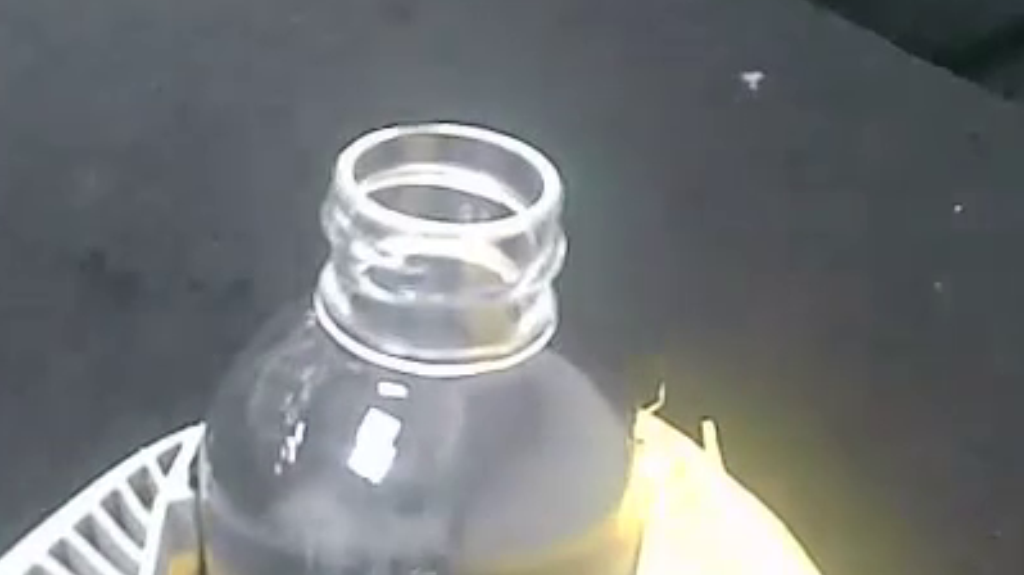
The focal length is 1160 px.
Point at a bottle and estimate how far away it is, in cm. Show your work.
Position in the image: (414, 473)
Edge pixels: (204, 527), (632, 527)
Size in pixels = 632 - 204 = 428 px
True size ≈ 4.1 cm
Depth = focal length · true size / size in pixels = 1160 · 4.1 / 428 = 11.1 cm
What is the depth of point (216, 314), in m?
0.295
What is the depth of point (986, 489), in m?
0.300
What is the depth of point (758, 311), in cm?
32.9
